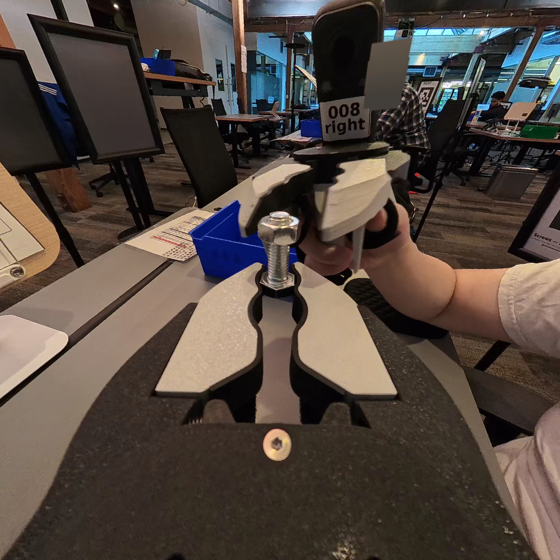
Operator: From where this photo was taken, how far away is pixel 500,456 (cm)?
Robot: 31 centimeters
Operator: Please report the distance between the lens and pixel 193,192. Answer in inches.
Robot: 124 inches
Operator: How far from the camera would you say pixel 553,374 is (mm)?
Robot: 1172 millimeters
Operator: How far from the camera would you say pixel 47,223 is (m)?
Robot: 0.32 meters
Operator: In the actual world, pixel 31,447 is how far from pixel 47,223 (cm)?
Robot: 27 centimeters
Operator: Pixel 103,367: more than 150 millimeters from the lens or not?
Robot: yes
